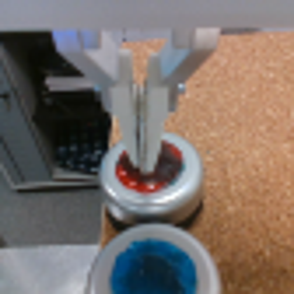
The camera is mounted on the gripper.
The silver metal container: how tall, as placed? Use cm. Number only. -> 3.7
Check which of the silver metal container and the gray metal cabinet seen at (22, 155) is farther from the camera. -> gray metal cabinet
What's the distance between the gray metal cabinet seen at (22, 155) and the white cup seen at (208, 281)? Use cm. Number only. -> 164.0
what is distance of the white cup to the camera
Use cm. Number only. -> 18.1
